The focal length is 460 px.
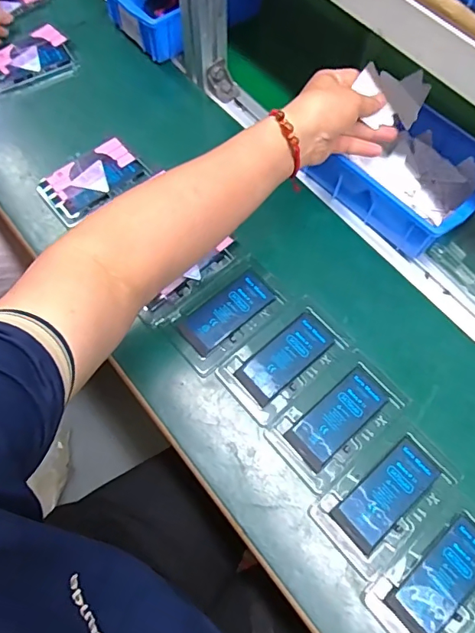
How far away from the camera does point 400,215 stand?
1.581ft

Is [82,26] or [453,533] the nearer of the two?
[453,533]

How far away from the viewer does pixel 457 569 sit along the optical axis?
396 millimetres

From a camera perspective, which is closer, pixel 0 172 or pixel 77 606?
pixel 77 606

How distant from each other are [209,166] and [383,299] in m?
0.230

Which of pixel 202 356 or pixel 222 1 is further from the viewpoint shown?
pixel 222 1

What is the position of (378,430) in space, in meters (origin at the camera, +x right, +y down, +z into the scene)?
(0.131, 0.106, 0.435)

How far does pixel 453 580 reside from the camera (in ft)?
1.288

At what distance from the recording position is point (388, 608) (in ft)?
1.271

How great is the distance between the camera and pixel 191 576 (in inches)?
20.37

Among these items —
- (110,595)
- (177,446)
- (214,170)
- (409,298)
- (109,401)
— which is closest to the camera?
(110,595)

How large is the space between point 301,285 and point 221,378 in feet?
0.436

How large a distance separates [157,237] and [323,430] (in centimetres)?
23.3

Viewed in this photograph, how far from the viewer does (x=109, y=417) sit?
3.603 feet

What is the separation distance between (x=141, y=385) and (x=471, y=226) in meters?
0.395

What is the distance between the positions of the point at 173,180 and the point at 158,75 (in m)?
0.329

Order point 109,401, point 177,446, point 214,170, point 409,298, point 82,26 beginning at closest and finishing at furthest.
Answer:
point 214,170, point 177,446, point 409,298, point 82,26, point 109,401

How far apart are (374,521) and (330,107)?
1.195ft

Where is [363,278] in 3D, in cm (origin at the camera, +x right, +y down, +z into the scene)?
(13.5, -4.0, 49.8)

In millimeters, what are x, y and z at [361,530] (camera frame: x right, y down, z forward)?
(107, 186, 406)

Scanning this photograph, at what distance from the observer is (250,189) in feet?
1.326

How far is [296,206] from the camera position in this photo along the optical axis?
0.547 metres

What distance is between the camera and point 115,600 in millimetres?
260
